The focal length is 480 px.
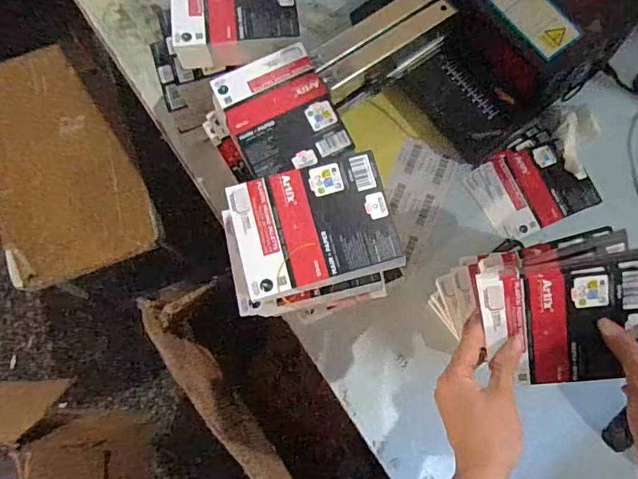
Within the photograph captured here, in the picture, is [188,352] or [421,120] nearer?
[421,120]

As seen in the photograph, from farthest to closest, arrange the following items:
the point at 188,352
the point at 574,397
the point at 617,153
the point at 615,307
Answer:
1. the point at 188,352
2. the point at 617,153
3. the point at 574,397
4. the point at 615,307

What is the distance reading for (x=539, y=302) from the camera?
364 mm

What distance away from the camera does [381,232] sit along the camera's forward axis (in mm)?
397

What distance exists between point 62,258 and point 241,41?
0.546m

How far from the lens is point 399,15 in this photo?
56.4 centimetres

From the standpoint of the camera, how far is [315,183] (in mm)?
413

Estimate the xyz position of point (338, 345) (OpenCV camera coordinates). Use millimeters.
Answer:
(26, 127, 576)

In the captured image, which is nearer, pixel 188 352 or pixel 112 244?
pixel 188 352

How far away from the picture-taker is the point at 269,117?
1.582ft

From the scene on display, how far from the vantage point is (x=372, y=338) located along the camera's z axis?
57.4cm

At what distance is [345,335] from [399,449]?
0.480 feet

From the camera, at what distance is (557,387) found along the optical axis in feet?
1.754

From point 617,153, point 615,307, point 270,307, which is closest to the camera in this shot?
point 615,307

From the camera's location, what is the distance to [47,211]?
87.0cm

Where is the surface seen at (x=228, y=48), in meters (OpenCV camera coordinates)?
(-0.090, -0.199, 0.516)

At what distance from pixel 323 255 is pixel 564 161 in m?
0.379

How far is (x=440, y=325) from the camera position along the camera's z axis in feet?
1.876

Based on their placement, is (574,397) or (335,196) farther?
(574,397)

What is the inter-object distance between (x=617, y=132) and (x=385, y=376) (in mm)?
435

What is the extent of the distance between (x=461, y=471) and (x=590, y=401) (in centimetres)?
27.5

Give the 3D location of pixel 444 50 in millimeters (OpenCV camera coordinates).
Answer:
(161, -237, 588)

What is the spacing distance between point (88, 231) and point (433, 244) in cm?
60.7
